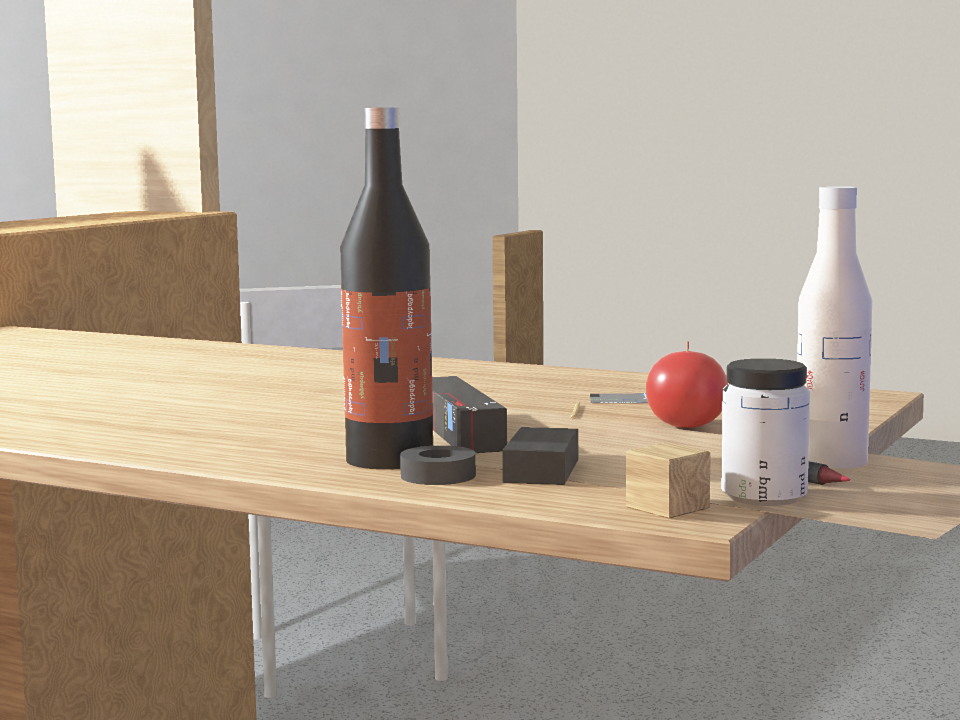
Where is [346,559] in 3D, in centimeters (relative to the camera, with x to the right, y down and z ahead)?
(-38.1, 57.0, 421.4)

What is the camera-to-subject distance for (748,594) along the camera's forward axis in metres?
3.855

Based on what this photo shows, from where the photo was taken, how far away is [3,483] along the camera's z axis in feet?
7.263

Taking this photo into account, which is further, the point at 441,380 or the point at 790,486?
the point at 441,380

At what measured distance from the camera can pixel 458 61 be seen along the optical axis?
19.834ft

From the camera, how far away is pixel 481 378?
168.1cm

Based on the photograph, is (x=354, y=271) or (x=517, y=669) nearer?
(x=354, y=271)

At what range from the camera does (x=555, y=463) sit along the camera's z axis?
46.45 inches

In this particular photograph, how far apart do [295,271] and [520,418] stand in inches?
152.65

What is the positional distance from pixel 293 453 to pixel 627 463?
34.4cm

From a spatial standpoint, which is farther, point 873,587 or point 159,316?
point 873,587

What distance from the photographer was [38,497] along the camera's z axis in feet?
7.412

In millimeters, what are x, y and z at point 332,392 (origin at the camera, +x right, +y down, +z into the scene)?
(-161, 35, 1606)

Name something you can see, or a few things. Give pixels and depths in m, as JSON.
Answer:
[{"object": "box", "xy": [541, 455], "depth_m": 1.181}]

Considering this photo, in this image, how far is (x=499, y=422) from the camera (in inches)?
51.17

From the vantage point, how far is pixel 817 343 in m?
1.215

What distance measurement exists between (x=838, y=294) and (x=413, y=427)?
368 mm

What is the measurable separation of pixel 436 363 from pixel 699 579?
93.07 inches
